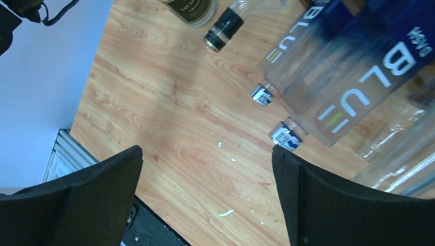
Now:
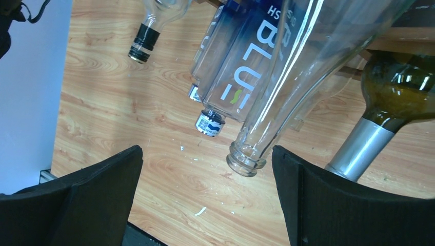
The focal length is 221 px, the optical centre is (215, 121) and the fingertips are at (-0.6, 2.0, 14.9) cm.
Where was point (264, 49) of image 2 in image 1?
[384, 75]
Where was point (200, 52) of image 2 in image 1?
[280, 53]
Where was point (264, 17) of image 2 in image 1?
[401, 39]
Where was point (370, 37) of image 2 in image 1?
out of view
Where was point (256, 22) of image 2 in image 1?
[388, 43]
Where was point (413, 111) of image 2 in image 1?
out of view
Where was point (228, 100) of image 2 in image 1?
[324, 121]
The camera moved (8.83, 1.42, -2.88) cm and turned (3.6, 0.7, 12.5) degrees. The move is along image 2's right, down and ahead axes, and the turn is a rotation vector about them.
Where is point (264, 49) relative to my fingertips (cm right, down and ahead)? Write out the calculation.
In image 1: (384, 75)
Lens distortion: small
Corrected for the turn = (384, 75) rotated by (-3.6, -0.7, -12.5) degrees = (365, 55)
Parallax in x = 365 - 264 = 101 px
Pixels from centre = 365 - 215 = 150 px
Depth = (focal length * move right - pixels from centre * move ahead) / parallax = (221 * 8.83 - 150 * (-2.88)) / 101 = (1951.43 - (-432)) / 101 = 2383.43 / 101 = 23.6 cm
Right of the camera = (x - centre x) * depth / focal length = (264 - 215) * 23.6 / 221 = 5.2 cm
Down from the camera = (y - centre y) * depth / focal length = (49 - 121) * 23.6 / 221 = -7.7 cm
Offset = (right, down, depth) - fingertips = (5.2, -7.7, 23.6) - (-0.6, 2.0, 14.9) = (5.8, -9.7, 8.7) cm
Between the fingers? no
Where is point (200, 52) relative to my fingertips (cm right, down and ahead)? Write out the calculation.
In image 1: (280, 53)
Lens distortion: small
Corrected for the turn = (280, 53) rotated by (-3.6, -0.7, -12.5) degrees = (262, 56)
Parallax in x = 262 - 200 = 62 px
Pixels from centre = 262 - 215 = 47 px
Depth = (focal length * move right - pixels from centre * move ahead) / parallax = (221 * 8.83 - 47 * (-2.88)) / 62 = (1951.43 - (-135.36)) / 62 = 2086.79 / 62 = 33.7 cm
Right of the camera = (x - centre x) * depth / focal length = (200 - 215) * 33.7 / 221 = -2.3 cm
Down from the camera = (y - centre y) * depth / focal length = (52 - 121) * 33.7 / 221 = -10.5 cm
Offset = (right, down, depth) - fingertips = (-2.3, -10.5, 33.7) - (-0.6, 2.0, 14.9) = (-1.7, -12.5, 18.8) cm
Between the fingers? no
